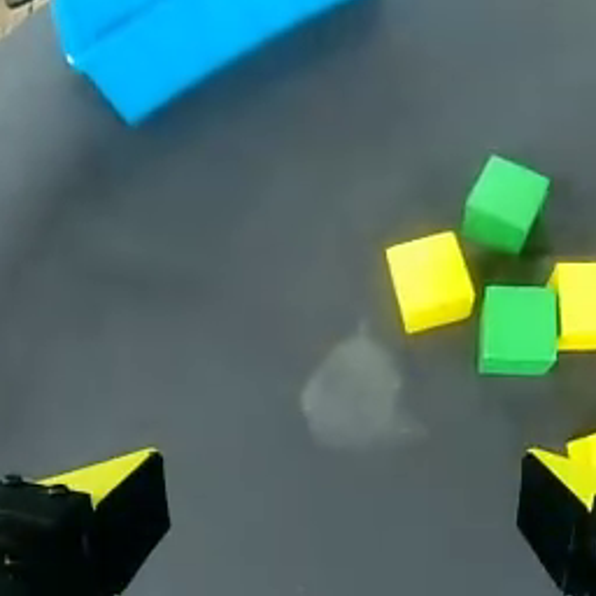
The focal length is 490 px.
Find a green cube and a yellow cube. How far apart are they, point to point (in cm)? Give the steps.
Green cube: pixel (508, 199), depth ≈ 20.6 cm
Yellow cube: pixel (429, 273), depth ≈ 19.9 cm
Difference across the image ≈ 4.9 cm
Depth difference = 20.6 − 19.9 = 0.7 cm
Distance = √(difference across the image² + depth difference²) = √(4.9² + 0.7²) = 4.9 cm
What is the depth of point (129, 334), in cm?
24.3
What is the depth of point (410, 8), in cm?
30.3
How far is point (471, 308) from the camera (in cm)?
20.6
